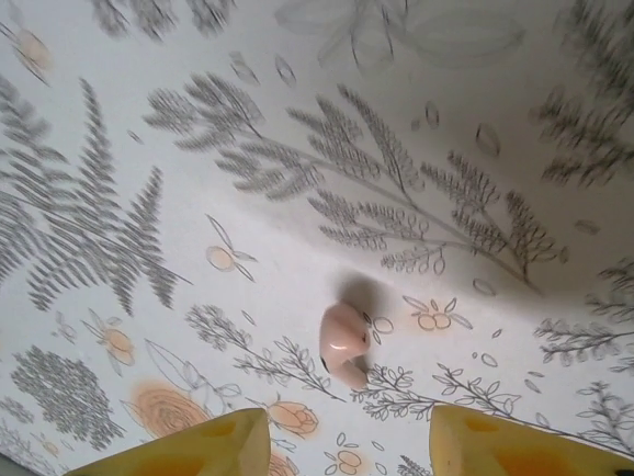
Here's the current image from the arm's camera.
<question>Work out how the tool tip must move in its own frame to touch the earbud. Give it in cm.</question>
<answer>0 centimetres to the left, then 1 centimetre up, then 2 centimetres forward</answer>
